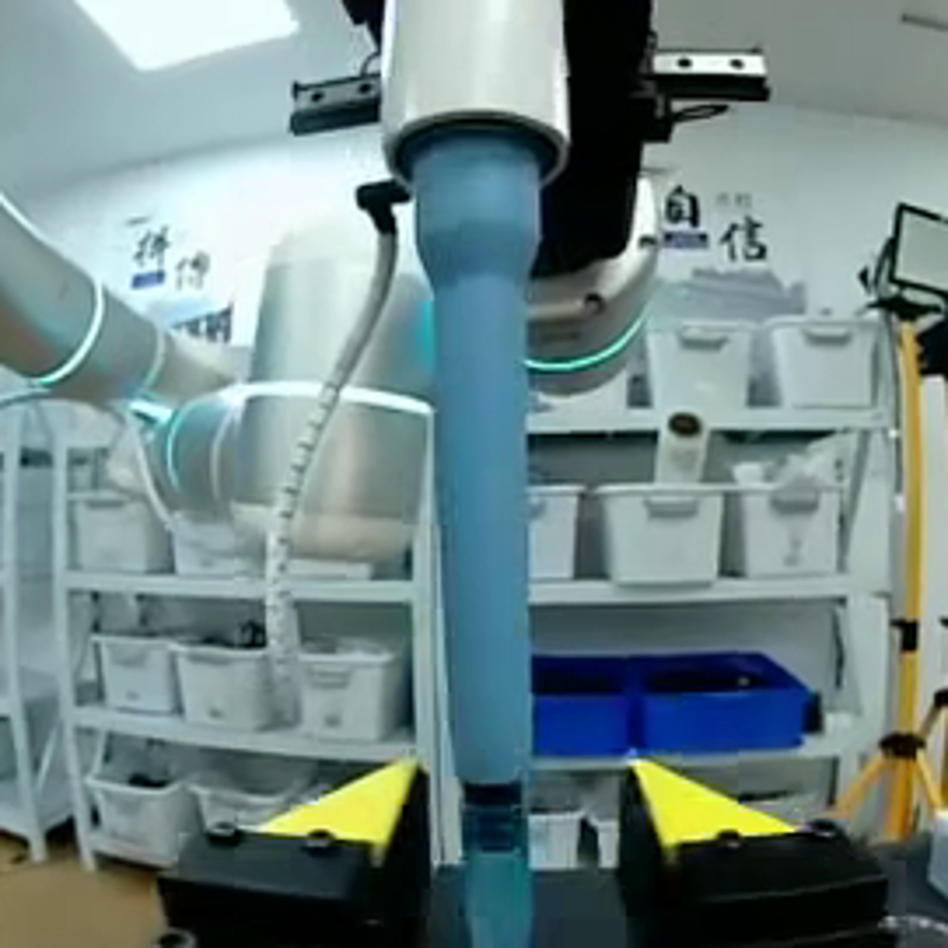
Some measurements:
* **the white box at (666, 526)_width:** 0.271 m
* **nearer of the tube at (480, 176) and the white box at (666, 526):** the tube
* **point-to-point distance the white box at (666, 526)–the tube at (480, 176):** 1.635 m
